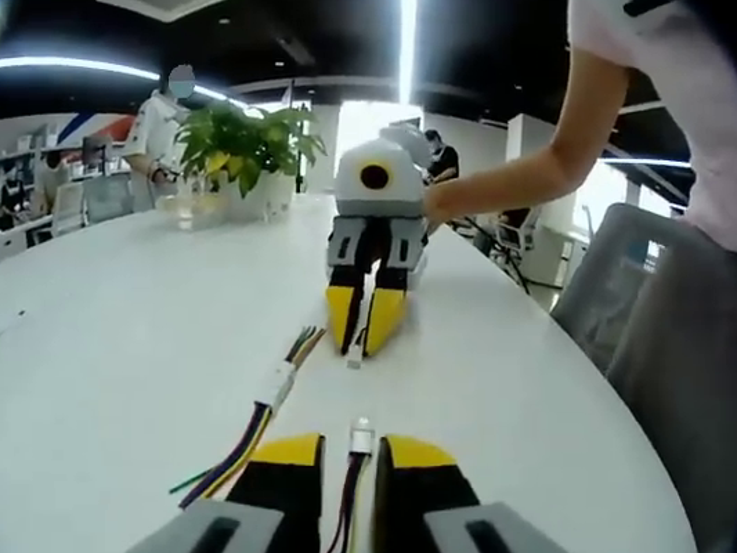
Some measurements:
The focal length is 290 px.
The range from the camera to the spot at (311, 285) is 29.9 centimetres.
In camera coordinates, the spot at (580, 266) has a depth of 28.6 centimetres.
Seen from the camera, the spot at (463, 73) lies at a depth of 330.1 centimetres.
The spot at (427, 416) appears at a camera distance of 13.7 centimetres.
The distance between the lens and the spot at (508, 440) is 12.0 centimetres.
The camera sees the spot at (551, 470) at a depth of 9.8 centimetres.
